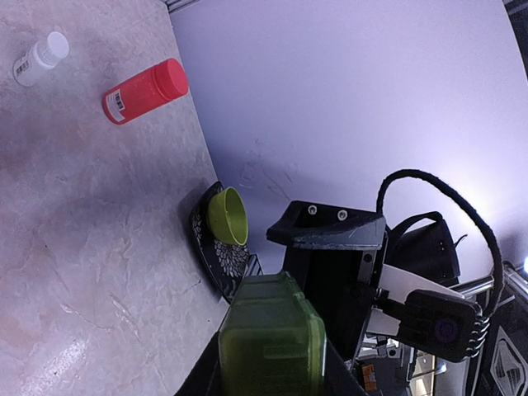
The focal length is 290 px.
If a robot asked for the item further left, in the camera's view, chose wrongly, which did it take, the small white bottle near (50, 49) or the red-orange bottle near (162, 82)?
(A) the small white bottle
(B) the red-orange bottle
Answer: B
Towing the small white bottle near (50, 49) and the red-orange bottle near (162, 82) away from the lens together, is the small white bottle near (50, 49) the trailing one?
(A) yes
(B) no
Answer: A
If the image were rotated 90 degrees clockwise, would the red-orange bottle near (162, 82) be below or above the small white bottle near (50, 49)?
(A) below
(B) above
Answer: A
Comparing closeness to the camera, which of these claims is a mistake: the red-orange bottle near (162, 82) is nearer or the small white bottle near (50, 49) is nearer?
(A) the small white bottle is nearer
(B) the red-orange bottle is nearer
Answer: B
